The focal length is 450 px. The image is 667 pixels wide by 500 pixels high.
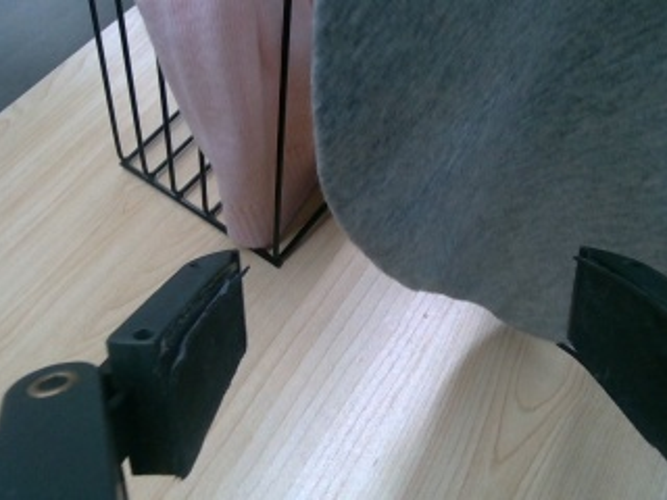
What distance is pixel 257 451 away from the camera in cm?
23.2

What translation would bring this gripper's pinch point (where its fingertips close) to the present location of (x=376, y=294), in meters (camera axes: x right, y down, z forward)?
(0.009, 0.018, 0.148)

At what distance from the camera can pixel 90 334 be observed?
28.2 cm

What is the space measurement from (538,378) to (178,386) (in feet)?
0.67

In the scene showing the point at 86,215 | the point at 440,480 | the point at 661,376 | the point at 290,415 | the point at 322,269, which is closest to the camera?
the point at 661,376

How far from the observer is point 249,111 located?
20.4cm

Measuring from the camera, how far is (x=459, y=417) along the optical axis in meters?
0.22

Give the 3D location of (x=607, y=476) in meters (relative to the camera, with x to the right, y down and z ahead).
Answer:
(0.125, 0.103, 0.198)

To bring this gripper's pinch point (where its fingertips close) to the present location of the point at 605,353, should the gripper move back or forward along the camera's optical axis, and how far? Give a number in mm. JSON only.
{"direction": "back", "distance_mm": 35}

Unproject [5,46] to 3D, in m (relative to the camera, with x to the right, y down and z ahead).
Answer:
(-1.064, -0.662, 1.525)

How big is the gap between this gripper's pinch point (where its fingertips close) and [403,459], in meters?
0.14

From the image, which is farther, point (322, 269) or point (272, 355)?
point (322, 269)

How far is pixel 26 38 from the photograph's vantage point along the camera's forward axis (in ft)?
5.02

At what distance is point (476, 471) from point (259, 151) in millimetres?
185

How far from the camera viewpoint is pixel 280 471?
0.738ft

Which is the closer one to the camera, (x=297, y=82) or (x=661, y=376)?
(x=661, y=376)

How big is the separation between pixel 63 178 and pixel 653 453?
1.346 ft

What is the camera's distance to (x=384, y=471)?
216mm

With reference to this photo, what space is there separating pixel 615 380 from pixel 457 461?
0.16 m

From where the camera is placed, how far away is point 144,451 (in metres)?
0.07

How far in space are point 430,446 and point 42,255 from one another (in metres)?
0.28

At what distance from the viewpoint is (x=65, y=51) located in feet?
4.80

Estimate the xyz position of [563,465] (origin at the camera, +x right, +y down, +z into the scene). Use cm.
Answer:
(10.7, 10.0, 20.3)

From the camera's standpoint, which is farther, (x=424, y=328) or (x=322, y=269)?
(x=322, y=269)

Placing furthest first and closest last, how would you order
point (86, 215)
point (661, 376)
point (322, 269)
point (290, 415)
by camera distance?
point (86, 215)
point (322, 269)
point (290, 415)
point (661, 376)

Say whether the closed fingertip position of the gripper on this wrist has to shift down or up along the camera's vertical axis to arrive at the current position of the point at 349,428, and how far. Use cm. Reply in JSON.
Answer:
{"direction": "down", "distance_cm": 8.3}

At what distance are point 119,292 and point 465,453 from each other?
8.85 inches
